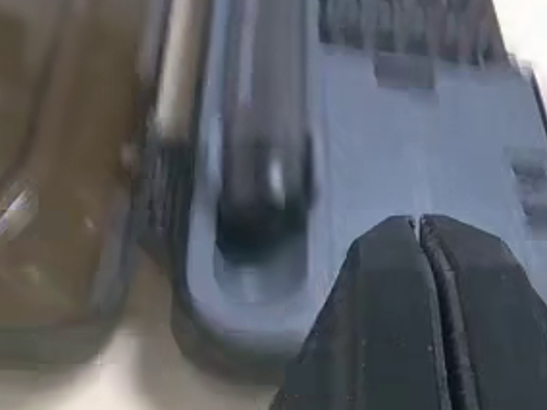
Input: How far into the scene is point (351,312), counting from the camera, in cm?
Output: 7.1 cm.
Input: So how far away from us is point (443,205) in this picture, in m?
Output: 0.151 m.
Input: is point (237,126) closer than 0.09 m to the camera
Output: Nope.
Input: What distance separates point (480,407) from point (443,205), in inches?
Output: 3.7 in.
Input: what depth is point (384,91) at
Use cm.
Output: 17.1 cm.
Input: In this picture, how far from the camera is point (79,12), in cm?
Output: 18.5 cm.
